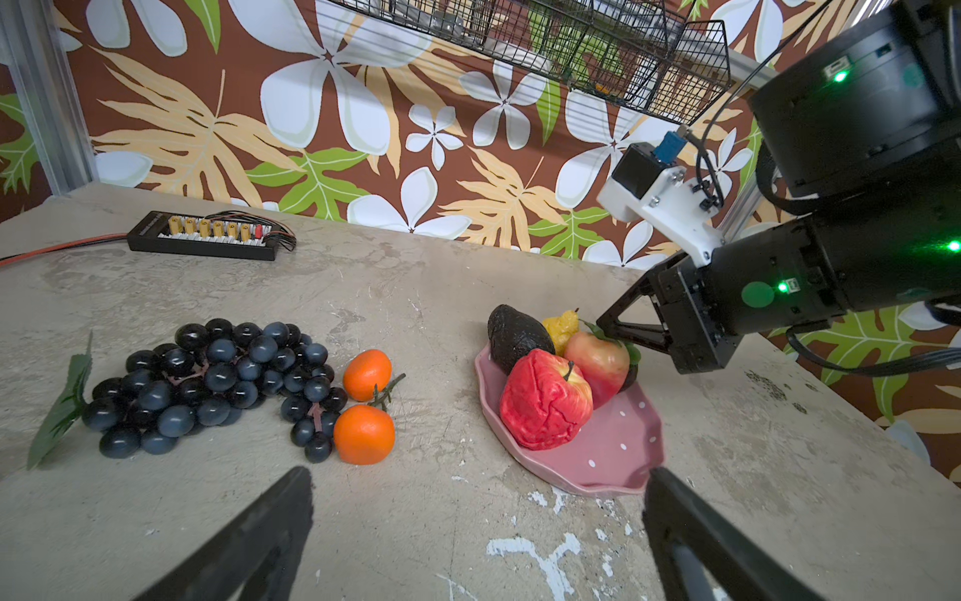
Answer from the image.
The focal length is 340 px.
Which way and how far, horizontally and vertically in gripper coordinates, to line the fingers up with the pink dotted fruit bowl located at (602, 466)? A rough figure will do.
right by 11 cm and down by 17 cm
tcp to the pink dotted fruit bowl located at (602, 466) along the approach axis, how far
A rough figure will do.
14 cm
